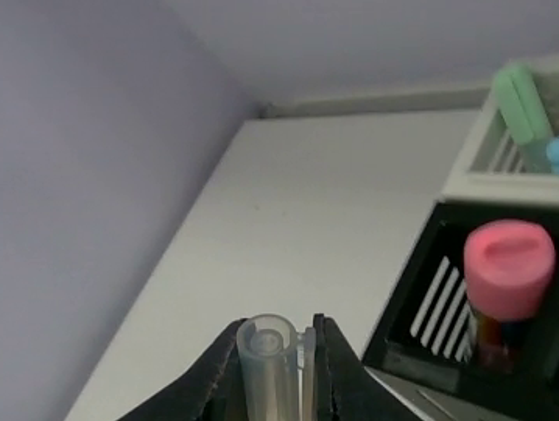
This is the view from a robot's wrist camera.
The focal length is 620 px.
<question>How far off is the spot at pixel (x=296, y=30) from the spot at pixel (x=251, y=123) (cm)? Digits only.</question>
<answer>16.9</answer>
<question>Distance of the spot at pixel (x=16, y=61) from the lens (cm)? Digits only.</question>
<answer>68.3</answer>
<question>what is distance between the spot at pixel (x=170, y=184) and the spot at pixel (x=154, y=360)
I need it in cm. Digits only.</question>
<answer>24.4</answer>
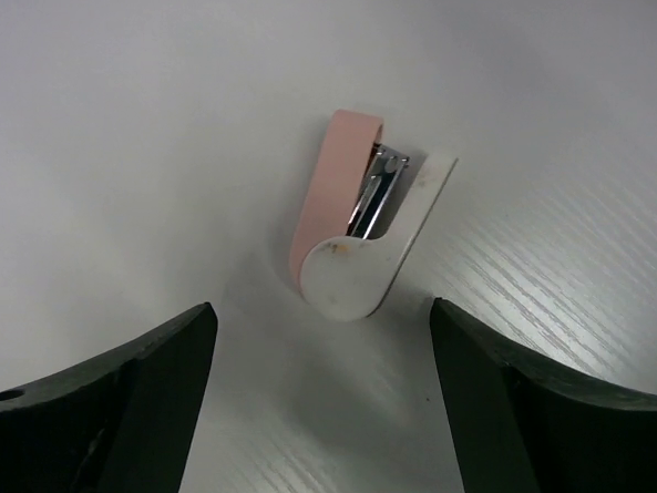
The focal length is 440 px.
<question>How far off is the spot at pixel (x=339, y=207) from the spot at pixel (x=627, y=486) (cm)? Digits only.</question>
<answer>10.7</answer>
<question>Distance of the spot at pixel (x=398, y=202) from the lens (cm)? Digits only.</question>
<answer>15.2</answer>
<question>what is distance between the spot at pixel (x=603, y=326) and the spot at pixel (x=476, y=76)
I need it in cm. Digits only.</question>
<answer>9.6</answer>
